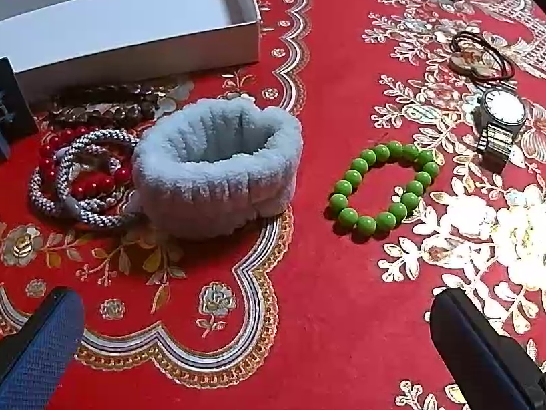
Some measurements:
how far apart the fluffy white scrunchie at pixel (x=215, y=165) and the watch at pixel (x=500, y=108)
19.8 cm.

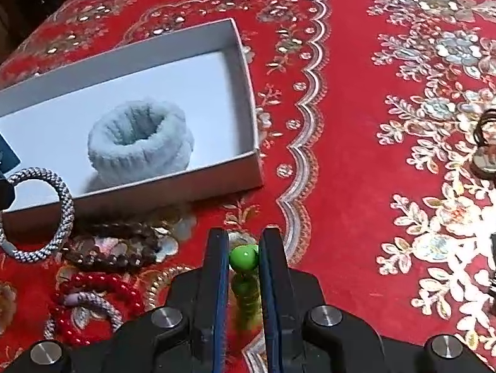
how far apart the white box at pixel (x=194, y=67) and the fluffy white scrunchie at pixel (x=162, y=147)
16.6 cm.

